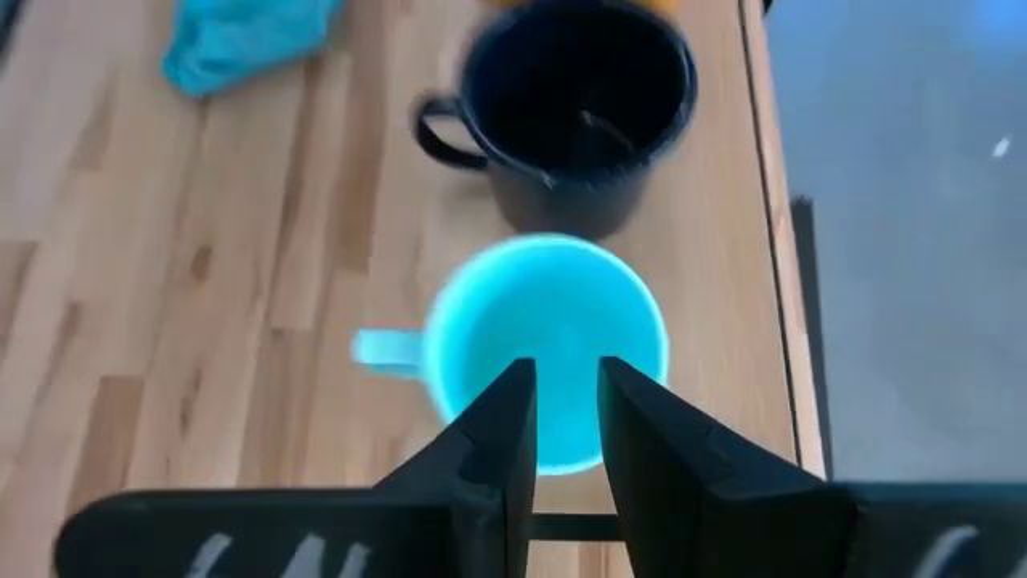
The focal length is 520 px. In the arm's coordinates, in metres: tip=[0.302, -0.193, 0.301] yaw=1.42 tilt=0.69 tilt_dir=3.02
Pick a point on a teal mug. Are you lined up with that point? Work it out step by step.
Teal mug: at (548, 302)
Spot straight below the gripper: (545, 444)
Gap right in the image ~ -0.002 m
Gap up in the image ~ 0.047 m
Image right, in the arm's axes = (cos(yaw), sin(yaw)) = (cos(1.42), sin(1.42)) = (0.150, 0.989)
Image up, in the arm's axes = (-sin(yaw), cos(yaw)) = (-0.989, 0.150)
Move = gap right * image right + gap up * image up = -0.002 * (0.150, 0.989) + 0.047 * (-0.989, 0.150) = (-0.047, 0.005) m
Goal = tip + move = (0.302, -0.193) + (-0.047, 0.005) = (0.255, -0.188) m
Length of the move = sqrt((-0.047)**2 + 0.005**2) = 0.047 m
Lined up (within 0.02 m)? 0.047 >= 0.02, so no
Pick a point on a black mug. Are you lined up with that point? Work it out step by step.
Black mug: at (572, 105)
Spot straight below the gripper: (545, 444)
Gap right in the image ~ 0.014 m
Gap up in the image ~ 0.182 m
Image right, in the arm's axes = (cos(yaw), sin(yaw)) = (cos(1.42), sin(1.42)) = (0.150, 0.989)
Image up, in the arm's axes = (-sin(yaw), cos(yaw)) = (-0.989, 0.150)
Move = gap right * image right + gap up * image up = 0.014 * (0.150, 0.989) + 0.182 * (-0.989, 0.150) = (-0.178, 0.041) m
Goal = tip + move = (0.302, -0.193) + (-0.178, 0.041) = (0.124, -0.152) m
Length of the move = sqrt((-0.178)**2 + 0.041**2) = 0.183 m
Lined up (within 0.02 m)? 0.183 >= 0.02, so no
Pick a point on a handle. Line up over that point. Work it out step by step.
Handle: at (382, 347)
Spot straight below the gripper: (545, 444)
Gap right in the image ~ -0.067 m
Gap up in the image ~ 0.026 m
Image right, in the arm's axes = (cos(yaw), sin(yaw)) = (cos(1.42), sin(1.42)) = (0.150, 0.989)
Image up, in the arm's axes = (-sin(yaw), cos(yaw)) = (-0.989, 0.150)
Move = gap right * image right + gap up * image up = -0.067 * (0.150, 0.989) + 0.026 * (-0.989, 0.150) = (-0.036, -0.062) m
Goal = tip + move = (0.302, -0.193) + (-0.036, -0.062) = (0.266, -0.255) m
Length of the move = sqrt((-0.036)**2 + (-0.062)**2) = 0.072 m
Already lined up (within 0.02 m)? 0.072 >= 0.02, so no
